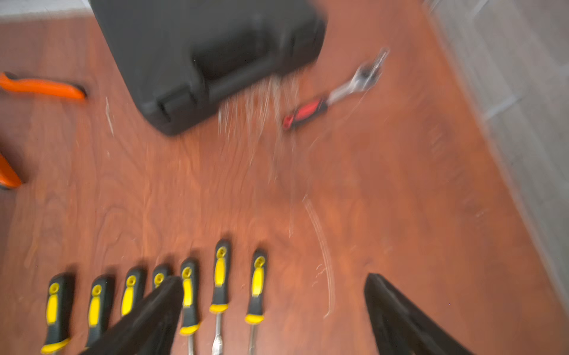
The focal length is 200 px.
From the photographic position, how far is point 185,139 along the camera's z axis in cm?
25.2

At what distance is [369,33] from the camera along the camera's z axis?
0.31m

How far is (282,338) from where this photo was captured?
197 mm

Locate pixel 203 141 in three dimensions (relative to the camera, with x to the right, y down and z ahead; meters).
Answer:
(-0.094, -0.040, 0.252)

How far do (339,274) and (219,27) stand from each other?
28.1 centimetres

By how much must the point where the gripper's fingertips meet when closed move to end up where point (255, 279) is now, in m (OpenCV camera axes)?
(-0.022, 0.048, 0.107)

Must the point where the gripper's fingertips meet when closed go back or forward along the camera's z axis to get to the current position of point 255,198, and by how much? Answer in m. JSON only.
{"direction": "forward", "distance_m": 0.139}

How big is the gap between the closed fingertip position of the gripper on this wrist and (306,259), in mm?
130

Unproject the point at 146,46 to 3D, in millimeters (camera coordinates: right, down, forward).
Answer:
(-138, -128, 211)

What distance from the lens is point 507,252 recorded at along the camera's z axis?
22.7cm

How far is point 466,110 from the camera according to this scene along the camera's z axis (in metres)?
0.28

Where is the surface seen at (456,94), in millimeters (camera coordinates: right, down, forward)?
(258, -109, 286)

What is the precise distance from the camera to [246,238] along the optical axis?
0.729 feet

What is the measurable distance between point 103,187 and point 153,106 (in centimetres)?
12.1

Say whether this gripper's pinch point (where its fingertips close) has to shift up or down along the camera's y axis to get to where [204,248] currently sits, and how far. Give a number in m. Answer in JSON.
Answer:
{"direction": "down", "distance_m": 0.025}

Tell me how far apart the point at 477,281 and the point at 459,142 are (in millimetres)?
158

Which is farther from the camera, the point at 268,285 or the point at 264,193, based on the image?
the point at 264,193

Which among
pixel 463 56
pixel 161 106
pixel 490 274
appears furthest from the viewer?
pixel 463 56

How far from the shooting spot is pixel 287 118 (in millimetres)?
248

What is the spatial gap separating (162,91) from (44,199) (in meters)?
0.19

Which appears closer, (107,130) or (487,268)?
(487,268)

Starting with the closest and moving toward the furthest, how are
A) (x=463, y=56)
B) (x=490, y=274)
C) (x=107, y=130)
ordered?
(x=490, y=274)
(x=107, y=130)
(x=463, y=56)

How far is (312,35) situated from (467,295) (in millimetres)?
317

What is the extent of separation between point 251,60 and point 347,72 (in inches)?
5.46

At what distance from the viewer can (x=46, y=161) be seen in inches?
9.59

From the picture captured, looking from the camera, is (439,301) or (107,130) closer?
(439,301)

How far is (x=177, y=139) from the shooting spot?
252 millimetres
